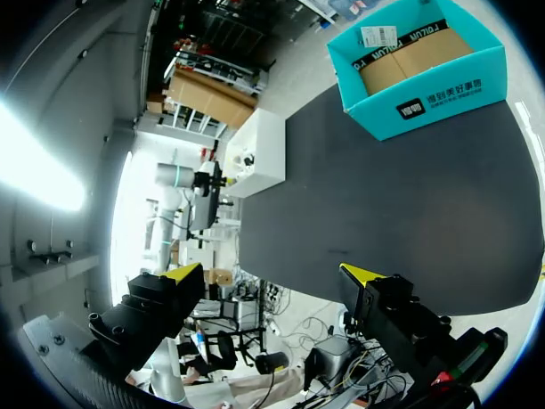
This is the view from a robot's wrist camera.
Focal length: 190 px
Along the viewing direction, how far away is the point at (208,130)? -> 16.5 feet
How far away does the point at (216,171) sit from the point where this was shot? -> 6.2 feet
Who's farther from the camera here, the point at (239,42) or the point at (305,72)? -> the point at (239,42)
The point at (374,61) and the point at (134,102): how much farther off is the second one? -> 9.8 feet
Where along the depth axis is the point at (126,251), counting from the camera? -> 11.3 feet
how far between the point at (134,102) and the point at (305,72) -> 14.2 feet
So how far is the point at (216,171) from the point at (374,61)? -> 5.7 feet
